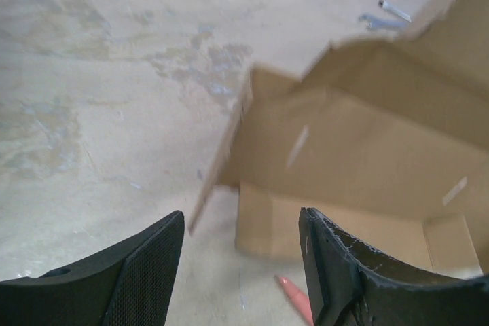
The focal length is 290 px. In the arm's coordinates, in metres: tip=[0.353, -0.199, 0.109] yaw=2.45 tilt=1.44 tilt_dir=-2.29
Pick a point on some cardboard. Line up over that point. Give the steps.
Cardboard: pixel (395, 142)
Going straight down, the gripper lands at: (219, 264)
Gap right in the image ≈ 0.113 m
Gap up in the image ≈ 0.074 m
Image right, in the arm's axes = (cos(yaw), sin(yaw)) = (cos(2.45), sin(2.45)) = (-0.770, 0.638)
Image up, in the arm's axes = (-sin(yaw), cos(yaw)) = (-0.638, -0.770)
Move = gap right · image right + gap up · image up = 0.113 · (-0.770, 0.638) + 0.074 · (-0.638, -0.770) = (-0.134, 0.015) m
Goal = tip + move = (0.353, -0.199) + (-0.134, 0.015) = (0.219, -0.184) m
Length of the move = √((-0.134)² + 0.015²) = 0.135 m
Lined up before moving (within 0.02 m)? 0.135 ≥ 0.02, so no
